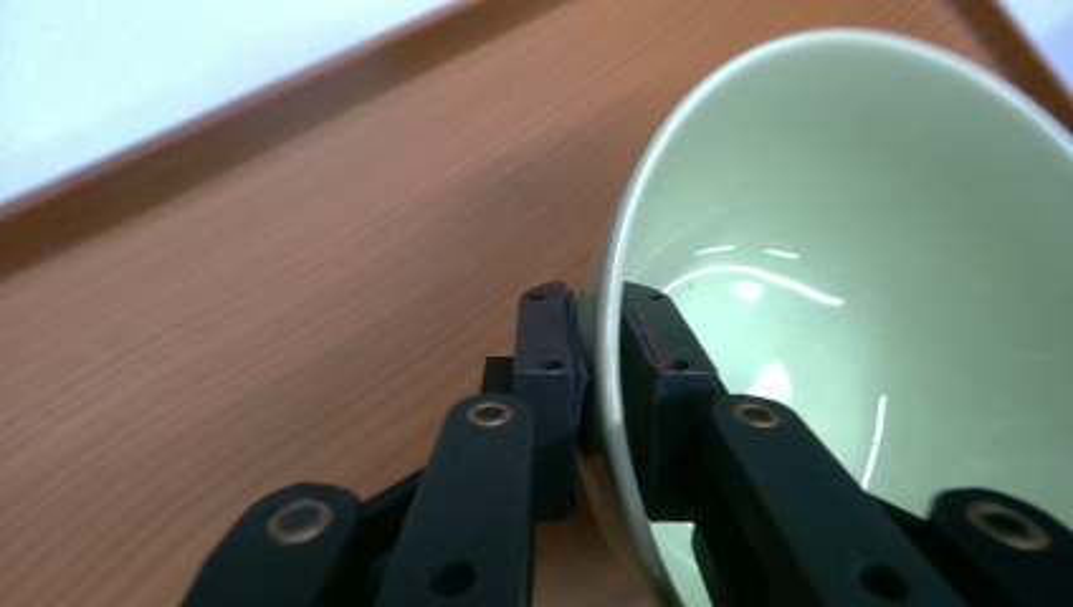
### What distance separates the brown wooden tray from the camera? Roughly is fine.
123 millimetres

